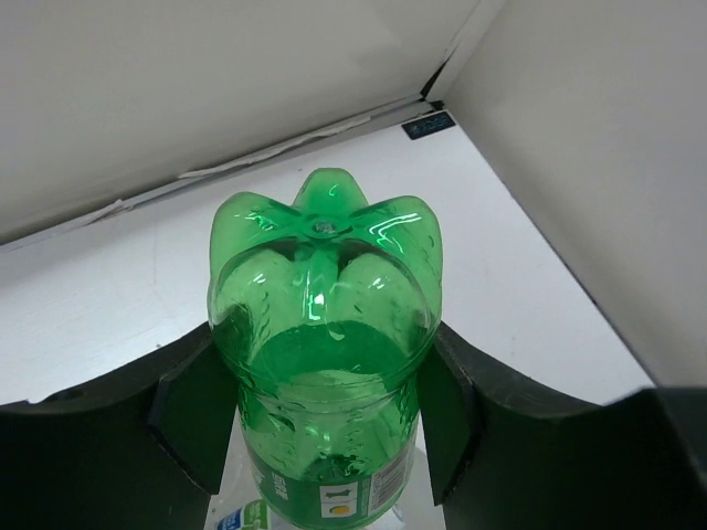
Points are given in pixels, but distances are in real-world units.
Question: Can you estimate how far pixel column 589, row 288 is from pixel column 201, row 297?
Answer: That's roughly 63.2cm.

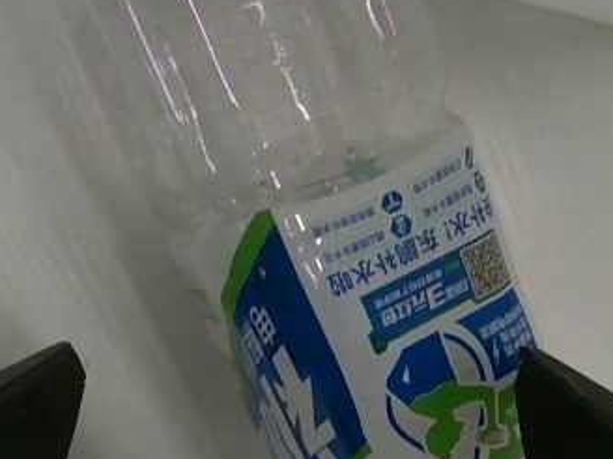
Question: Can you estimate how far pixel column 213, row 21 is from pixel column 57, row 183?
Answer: That's roughly 5.8cm.

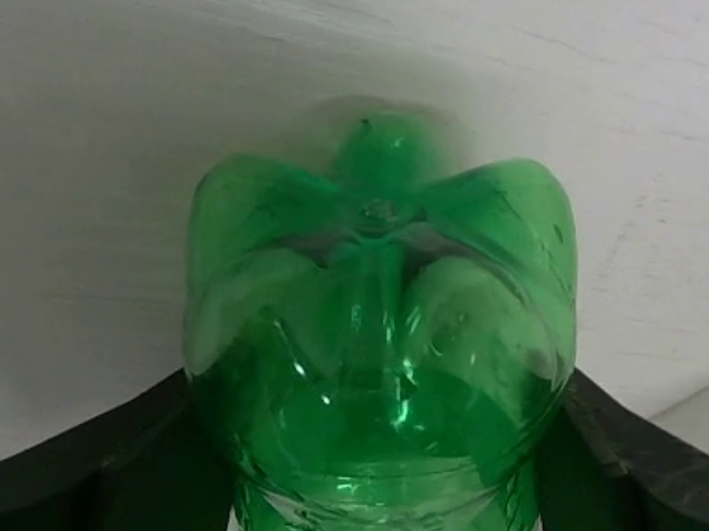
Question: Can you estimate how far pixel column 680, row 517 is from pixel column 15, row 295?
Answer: That's roughly 11.4cm.

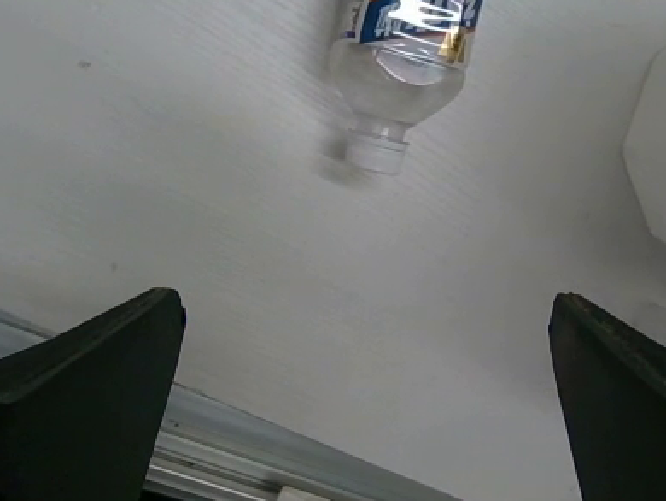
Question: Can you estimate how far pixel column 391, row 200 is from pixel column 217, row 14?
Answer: That's roughly 13.8cm.

